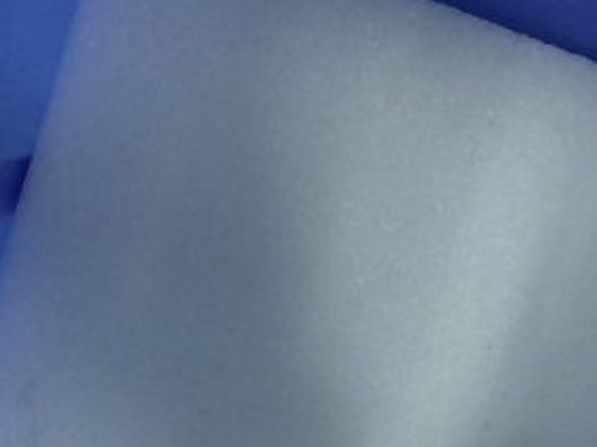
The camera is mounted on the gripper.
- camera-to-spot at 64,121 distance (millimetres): 213
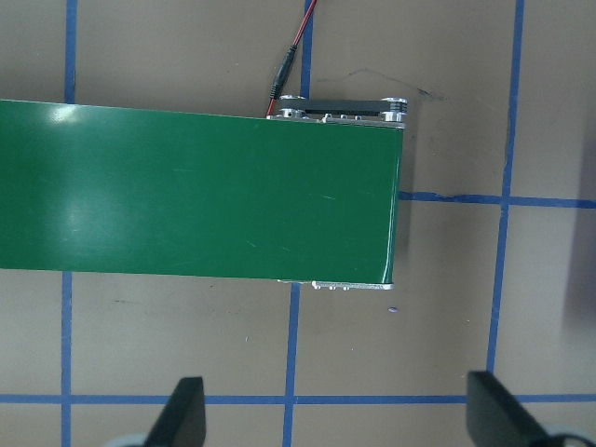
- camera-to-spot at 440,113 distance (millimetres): 479
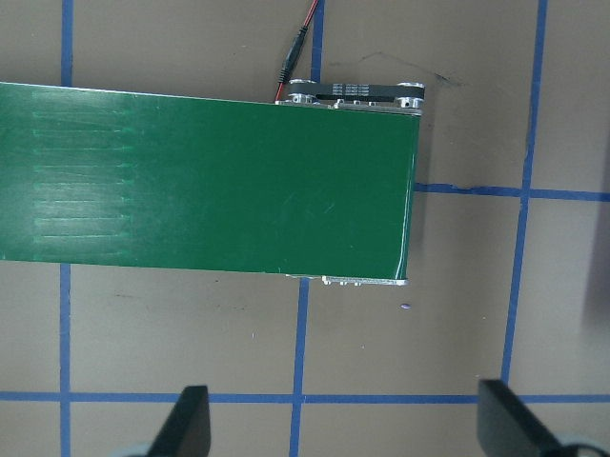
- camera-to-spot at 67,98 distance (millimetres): 365
